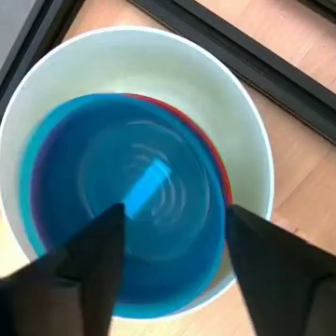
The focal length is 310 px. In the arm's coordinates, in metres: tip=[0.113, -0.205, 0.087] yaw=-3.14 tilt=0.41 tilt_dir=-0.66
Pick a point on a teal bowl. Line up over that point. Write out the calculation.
Teal bowl: at (160, 238)
Going straight down, the gripper lands at: (208, 186)
Offset right in the picture: about -0.029 m
Offset up in the picture: about -0.035 m
Picture right, in the arm's axes = (cos(yaw), sin(yaw)) = (cos(-3.14), sin(-3.14)) = (-1.000, -0.002)
Picture up, in the arm's axes = (-sin(yaw), cos(yaw)) = (0.002, -1.000)
Move = offset right * picture right + offset up * picture up = -0.029 * (-1.000, -0.002) + (-0.035) * (0.002, -1.000) = (0.029, 0.035) m
Target = tip + move = (0.113, -0.205) + (0.029, 0.035) = (0.142, -0.170) m
Length of the move = sqrt(0.029^2 + 0.035^2) = 0.045 m
Lined up to begin with (within 0.02 m)? 0.045 >= 0.02, so no
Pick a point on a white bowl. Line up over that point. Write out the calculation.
White bowl: at (132, 64)
Going straight down, the gripper lands at: (208, 186)
Offset right in the picture: about -0.053 m
Offset up in the picture: about 0.075 m
Picture right, in the arm's axes = (cos(yaw), sin(yaw)) = (cos(-3.14), sin(-3.14)) = (-1.000, -0.002)
Picture up, in the arm's axes = (-sin(yaw), cos(yaw)) = (0.002, -1.000)
Move = offset right * picture right + offset up * picture up = -0.053 * (-1.000, -0.002) + 0.075 * (0.002, -1.000) = (0.053, -0.075) m
Target = tip + move = (0.113, -0.205) + (0.053, -0.075) = (0.166, -0.280) m
Length of the move = sqrt(0.053^2 + (-0.075)^2) = 0.092 m
Lined up to begin with (within 0.02 m)? 0.092 >= 0.02, so no
